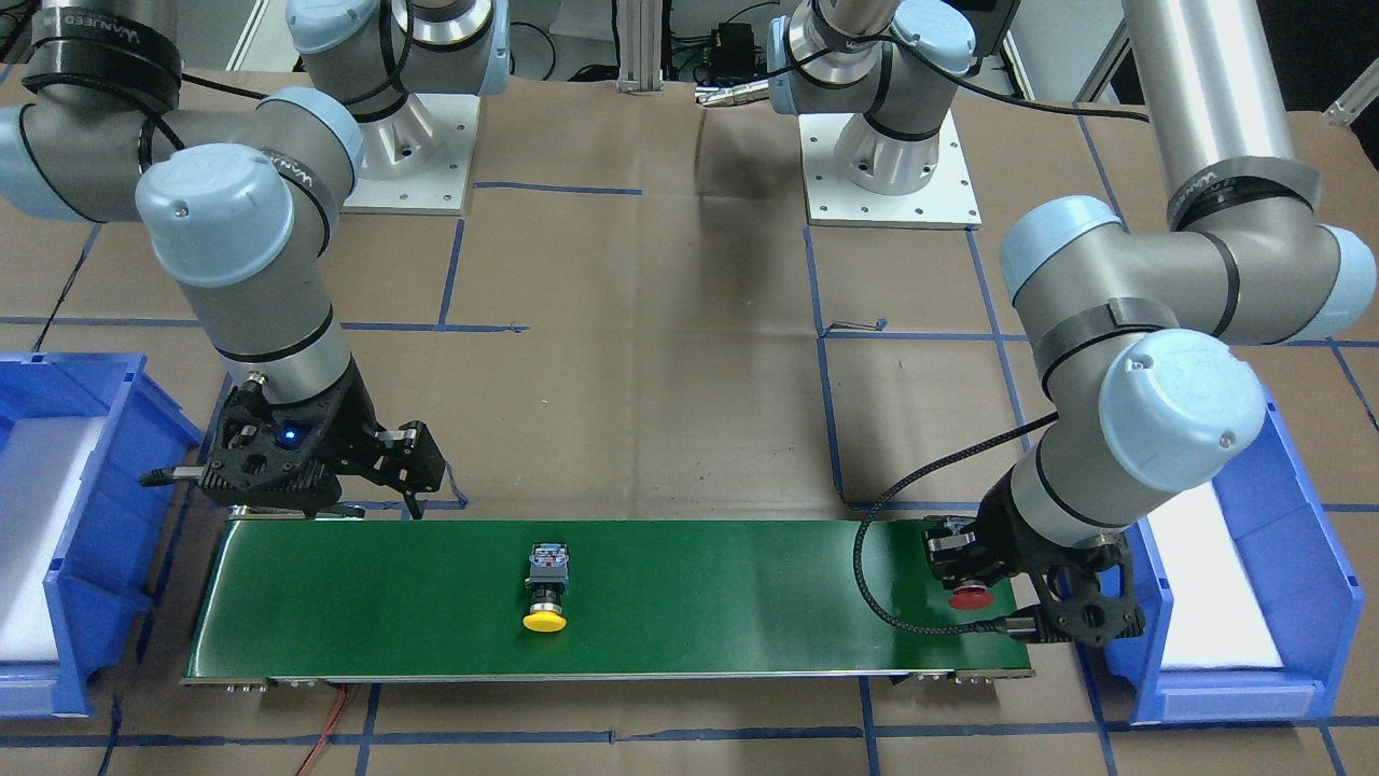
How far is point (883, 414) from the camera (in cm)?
93.3
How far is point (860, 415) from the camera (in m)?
0.934
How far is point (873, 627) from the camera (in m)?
0.726
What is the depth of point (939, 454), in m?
0.910
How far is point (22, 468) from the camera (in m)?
0.804
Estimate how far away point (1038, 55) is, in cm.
258.9
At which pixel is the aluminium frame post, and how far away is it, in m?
(640, 23), 1.089 m
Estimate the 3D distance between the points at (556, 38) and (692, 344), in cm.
172.4
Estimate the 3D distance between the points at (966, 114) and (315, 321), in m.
1.077
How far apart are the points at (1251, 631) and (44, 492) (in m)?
1.284
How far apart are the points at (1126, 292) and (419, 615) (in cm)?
64.5
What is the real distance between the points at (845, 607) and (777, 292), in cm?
45.0
